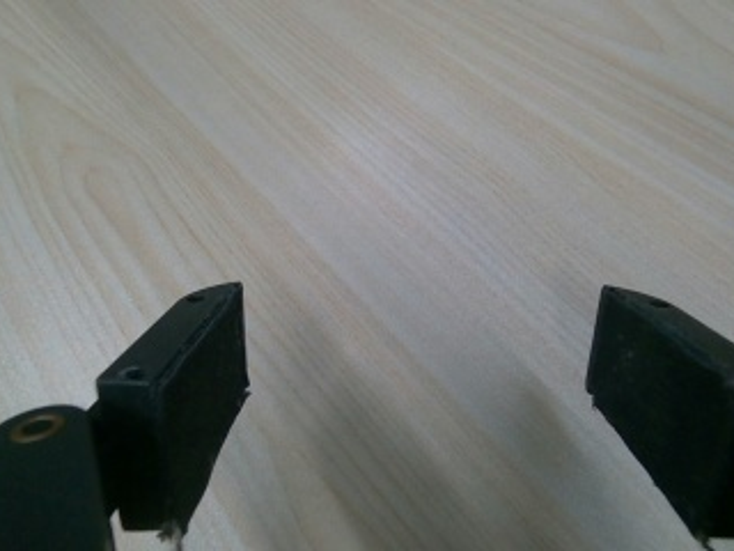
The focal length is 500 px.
> Less than 2cm from the camera: is that where point (28,526) is? Reply YES or NO.
NO.
> how far point (393,469) from point (540,311)
Best guess: 5cm.
> Can you tell how far point (540,311) is from the camera?
Roughly 13cm.
> Compare the depth of point (223,262) and point (393,469). Which is farther?
Point (223,262) is deeper.
> Which one's nearer, point (604,405) or point (352,120)?
Pretty sure it's point (604,405).
> Tell me if point (501,432) is nearer to the camera than 7cm. Reply YES or NO.
NO.
